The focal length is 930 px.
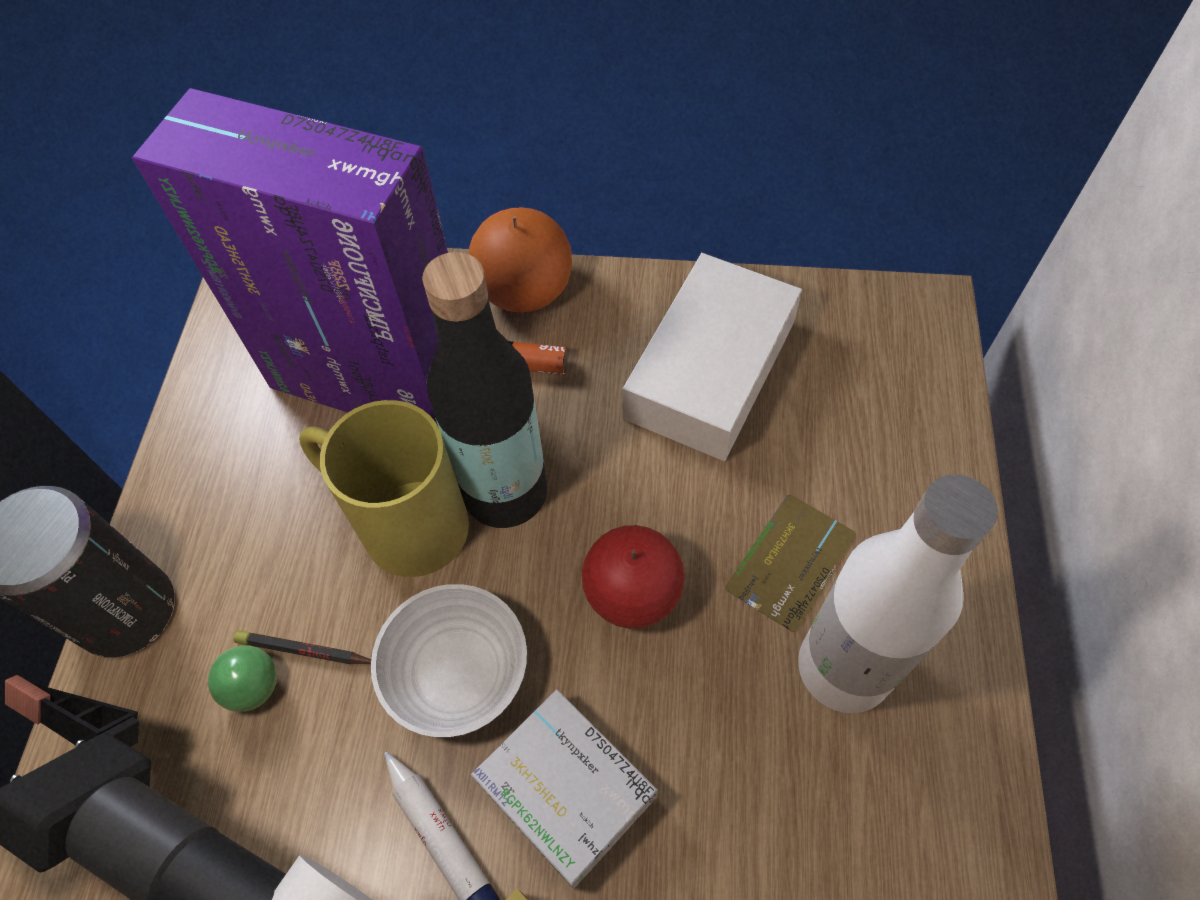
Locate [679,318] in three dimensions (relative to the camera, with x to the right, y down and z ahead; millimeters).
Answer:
(58, -95, 676)

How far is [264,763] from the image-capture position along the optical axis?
570 millimetres

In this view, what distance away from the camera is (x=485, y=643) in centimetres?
60.0

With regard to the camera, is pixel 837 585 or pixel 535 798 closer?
pixel 837 585

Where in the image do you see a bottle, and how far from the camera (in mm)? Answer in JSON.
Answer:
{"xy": [895, 598], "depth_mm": 441}

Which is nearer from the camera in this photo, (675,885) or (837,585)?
(837,585)

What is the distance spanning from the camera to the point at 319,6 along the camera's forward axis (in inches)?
75.73

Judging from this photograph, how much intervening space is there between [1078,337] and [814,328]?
0.184 m

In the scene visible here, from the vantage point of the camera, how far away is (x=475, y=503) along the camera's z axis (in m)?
0.619

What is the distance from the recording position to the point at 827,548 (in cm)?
63.1

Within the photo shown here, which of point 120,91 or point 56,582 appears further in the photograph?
point 120,91

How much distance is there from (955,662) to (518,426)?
0.314 m

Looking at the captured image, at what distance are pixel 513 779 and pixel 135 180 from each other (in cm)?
155.5

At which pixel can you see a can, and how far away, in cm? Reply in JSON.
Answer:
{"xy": [80, 574], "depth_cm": 51.8}

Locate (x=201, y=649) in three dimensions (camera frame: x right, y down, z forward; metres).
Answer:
(-0.259, 0.130, 0.606)

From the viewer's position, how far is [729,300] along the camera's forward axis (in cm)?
68.3

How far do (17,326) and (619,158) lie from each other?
3.463 feet

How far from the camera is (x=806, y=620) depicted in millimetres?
607

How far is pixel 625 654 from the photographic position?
0.599 meters
